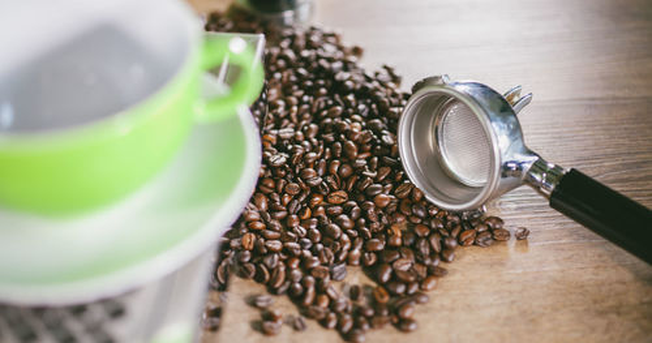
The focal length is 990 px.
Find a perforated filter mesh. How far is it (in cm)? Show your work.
Position in the image: (464, 145)
Edge pixels: (451, 102), (477, 185)
Span in the image = sqrt((477 - 451)^2 + (185 - 102)^2) = 87 px
Actual span: about 5.1 cm
Distance = focal length * actual span / span in the image = 990 * 5.1 / 87 = 58.0 cm
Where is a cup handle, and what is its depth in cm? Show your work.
Position in the image: (239, 86)
Edge pixels: (224, 118), (234, 38)
Span in the image = sqrt((234 - 224)^2 + (118 - 38)^2) = 81 px
Actual span: about 3.6 cm
Distance = focal length * actual span / span in the image = 990 * 3.6 / 81 = 44.0 cm
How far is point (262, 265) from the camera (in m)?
0.548
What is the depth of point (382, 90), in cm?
66.3
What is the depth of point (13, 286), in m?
0.406
